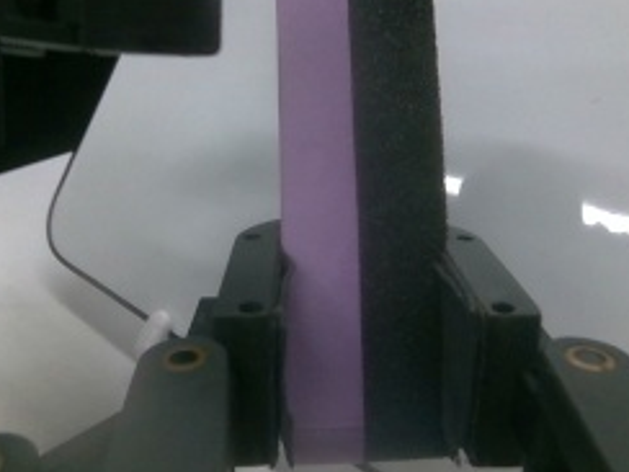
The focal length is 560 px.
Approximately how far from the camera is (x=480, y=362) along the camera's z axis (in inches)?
3.01

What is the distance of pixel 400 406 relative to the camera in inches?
3.60

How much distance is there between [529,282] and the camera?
0.535 ft

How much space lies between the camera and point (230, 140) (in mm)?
246

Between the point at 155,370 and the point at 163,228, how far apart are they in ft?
0.634

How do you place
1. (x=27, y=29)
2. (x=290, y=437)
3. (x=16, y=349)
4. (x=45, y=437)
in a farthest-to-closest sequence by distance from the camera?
(x=16, y=349), (x=45, y=437), (x=27, y=29), (x=290, y=437)

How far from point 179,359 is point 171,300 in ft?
0.567

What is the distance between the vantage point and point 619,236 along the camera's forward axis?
154 millimetres

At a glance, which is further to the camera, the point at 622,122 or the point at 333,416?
the point at 622,122

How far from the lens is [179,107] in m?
0.272

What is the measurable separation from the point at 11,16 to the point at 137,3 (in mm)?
33

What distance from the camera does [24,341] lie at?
0.277m

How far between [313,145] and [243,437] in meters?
0.049

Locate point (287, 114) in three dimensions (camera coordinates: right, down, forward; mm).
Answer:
(-5, -22, 101)

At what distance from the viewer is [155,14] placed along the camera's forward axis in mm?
159

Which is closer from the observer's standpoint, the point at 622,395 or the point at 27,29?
the point at 622,395

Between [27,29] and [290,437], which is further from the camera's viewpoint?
[27,29]

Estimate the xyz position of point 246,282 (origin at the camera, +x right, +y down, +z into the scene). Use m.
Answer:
(-0.010, 0.007, 0.085)

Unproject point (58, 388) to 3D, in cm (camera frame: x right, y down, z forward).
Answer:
(-11.5, 6.8, 24.8)

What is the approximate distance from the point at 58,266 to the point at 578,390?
33.1cm

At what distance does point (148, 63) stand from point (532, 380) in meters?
0.277

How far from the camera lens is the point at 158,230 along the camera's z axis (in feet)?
0.840

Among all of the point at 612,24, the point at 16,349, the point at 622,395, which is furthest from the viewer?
the point at 16,349
